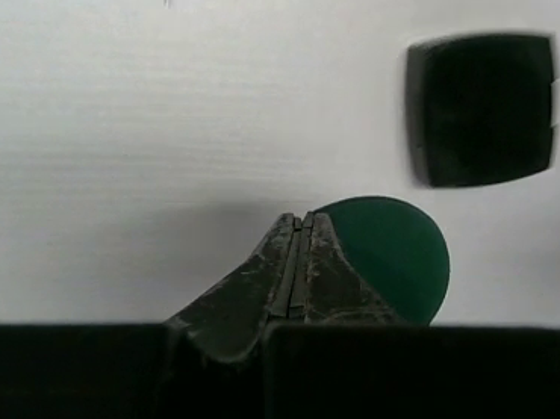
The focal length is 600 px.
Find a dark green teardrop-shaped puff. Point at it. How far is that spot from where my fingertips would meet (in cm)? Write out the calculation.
Where the fingertips would meet: pixel (304, 227), depth ≈ 14.9 cm
Dark green teardrop-shaped puff: pixel (392, 244), depth ≈ 15.5 cm
Forward = object depth - fingertip depth = 15.5 - 14.9 = 0.6 cm
Right of the fingertips ≈ 2.3 cm
Down from the fingertips ≈ 0.5 cm
Straight-line distance = sqrt(forward^2 + right^2 + down^2) = sqrt(0.6^2 + 2.3^2 + 0.5^2) = 2.4 cm
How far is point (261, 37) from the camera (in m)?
0.24
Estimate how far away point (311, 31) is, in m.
0.25
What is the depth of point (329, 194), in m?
0.27
